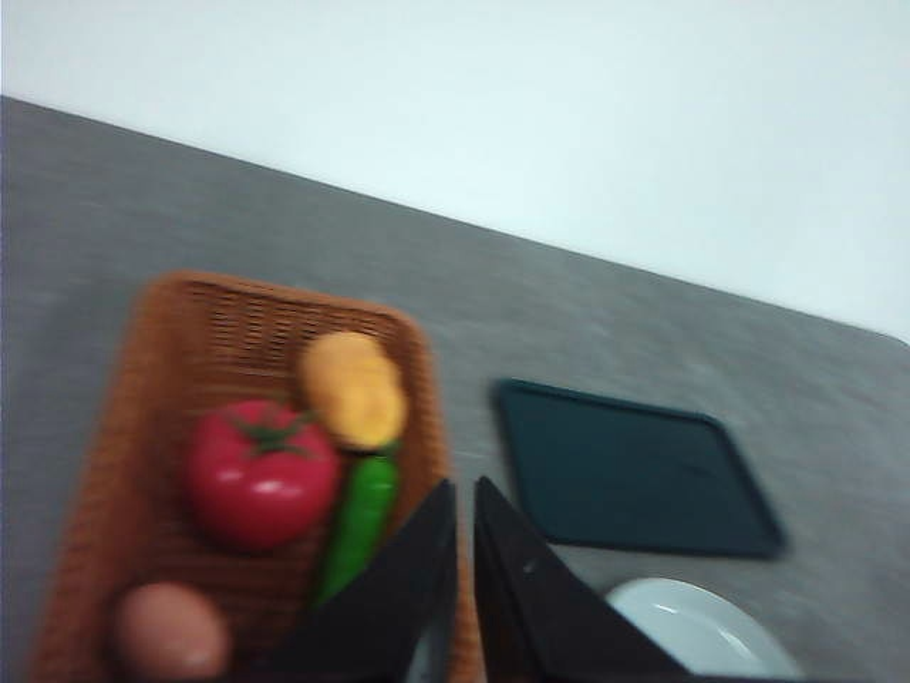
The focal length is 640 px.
In camera directions, the tomato at (259, 474) must be moved to the green vegetable at (359, 522) by 4.5 centimeters to the right, 3.8 centimeters down and 4.4 centimeters forward.
The vertical direction in the picture that takes the green vegetable to the orange-yellow fruit at (353, 389) is up.
